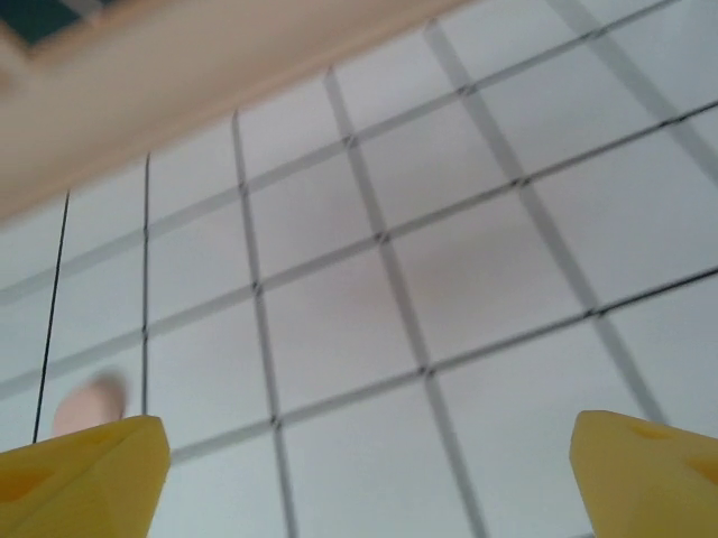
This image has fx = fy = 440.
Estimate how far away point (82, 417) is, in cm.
30.4
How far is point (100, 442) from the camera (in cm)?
7.7
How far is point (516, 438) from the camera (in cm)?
23.0
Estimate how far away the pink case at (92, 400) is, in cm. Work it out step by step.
True size ≈ 4.9 cm
Opposite edges: (56, 410), (126, 391)
Size in the image = √((126 − 56)² + (410 − 391)²) = 73 px
Distance from the camera = focal length × true size ÷ size in the image = 440 × 4.9 ÷ 73 = 29.5 cm
